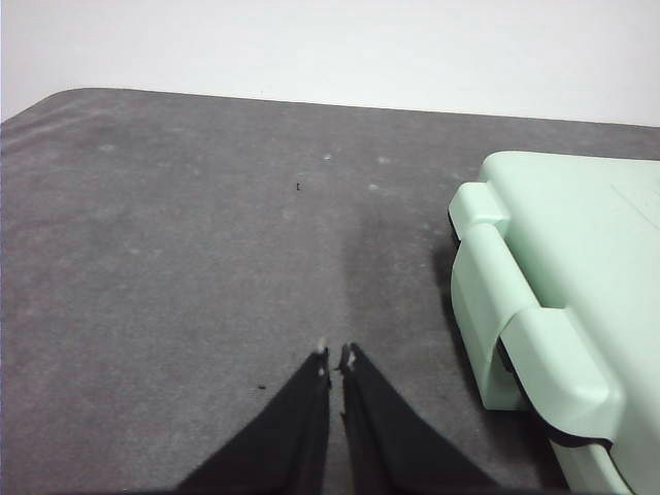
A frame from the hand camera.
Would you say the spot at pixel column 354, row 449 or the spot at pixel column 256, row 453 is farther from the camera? The spot at pixel column 354, row 449
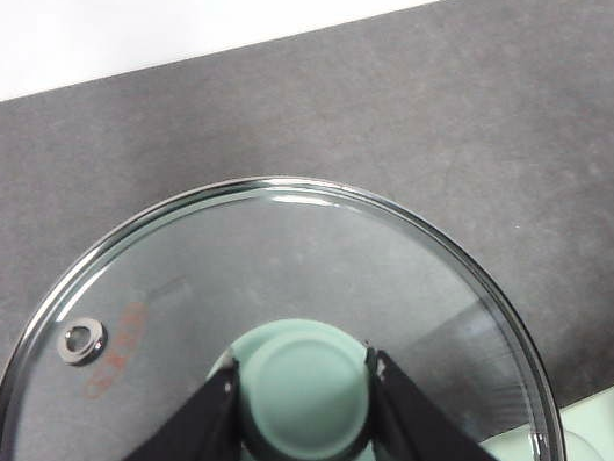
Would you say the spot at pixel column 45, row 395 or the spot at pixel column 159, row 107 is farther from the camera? The spot at pixel column 159, row 107
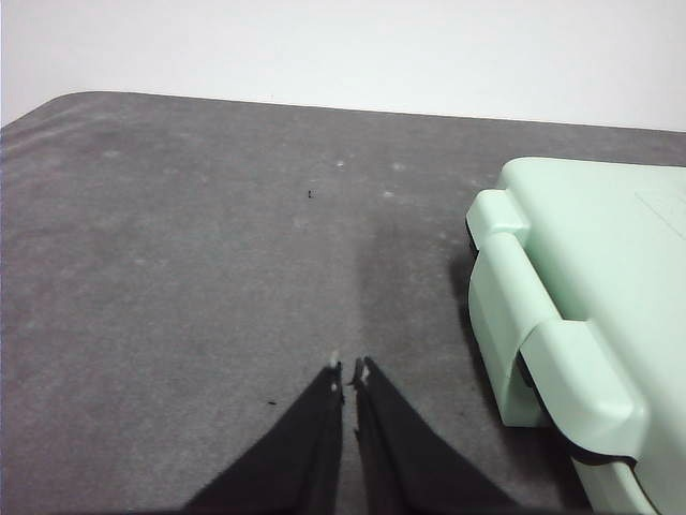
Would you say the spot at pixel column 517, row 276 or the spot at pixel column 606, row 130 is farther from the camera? The spot at pixel column 606, row 130
